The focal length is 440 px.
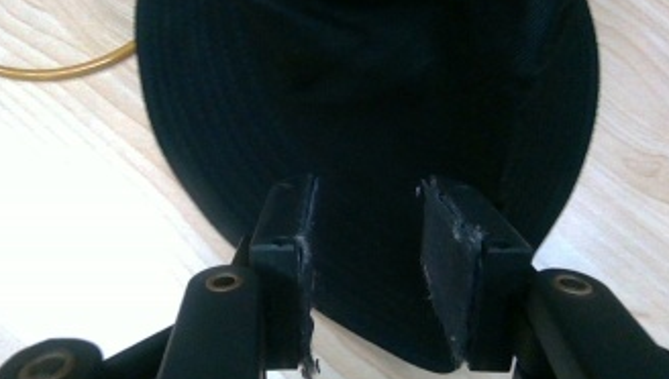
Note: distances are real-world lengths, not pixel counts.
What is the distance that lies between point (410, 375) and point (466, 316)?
0.150m

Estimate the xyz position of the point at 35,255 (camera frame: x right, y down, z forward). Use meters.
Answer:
(-0.145, 0.032, 0.210)

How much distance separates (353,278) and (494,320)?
0.135 m

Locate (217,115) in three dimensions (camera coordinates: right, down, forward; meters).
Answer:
(-0.058, -0.037, 0.220)

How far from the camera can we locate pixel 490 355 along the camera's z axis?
0.079 m

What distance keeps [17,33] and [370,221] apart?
211 millimetres

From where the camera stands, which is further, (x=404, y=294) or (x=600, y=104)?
(x=600, y=104)

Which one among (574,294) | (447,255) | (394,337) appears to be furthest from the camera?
(394,337)

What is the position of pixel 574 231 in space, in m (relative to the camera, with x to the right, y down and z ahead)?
(0.126, 0.022, 0.234)

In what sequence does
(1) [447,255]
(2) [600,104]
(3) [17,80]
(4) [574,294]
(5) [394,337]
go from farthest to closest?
(2) [600,104] → (3) [17,80] → (5) [394,337] → (1) [447,255] → (4) [574,294]

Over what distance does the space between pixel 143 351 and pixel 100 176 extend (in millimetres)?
181

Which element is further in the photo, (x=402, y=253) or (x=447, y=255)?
(x=402, y=253)

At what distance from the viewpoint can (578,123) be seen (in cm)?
24.0

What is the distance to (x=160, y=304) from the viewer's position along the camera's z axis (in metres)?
0.211

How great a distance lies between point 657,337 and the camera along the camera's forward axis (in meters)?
0.227

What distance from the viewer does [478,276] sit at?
2.99 inches

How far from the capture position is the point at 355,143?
8.11 inches

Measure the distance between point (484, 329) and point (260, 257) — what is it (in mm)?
41

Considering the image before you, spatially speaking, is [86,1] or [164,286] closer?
[164,286]

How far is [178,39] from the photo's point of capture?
0.226m

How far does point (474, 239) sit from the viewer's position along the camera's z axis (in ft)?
0.259

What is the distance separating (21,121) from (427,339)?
228 millimetres

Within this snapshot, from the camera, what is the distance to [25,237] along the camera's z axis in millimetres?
211
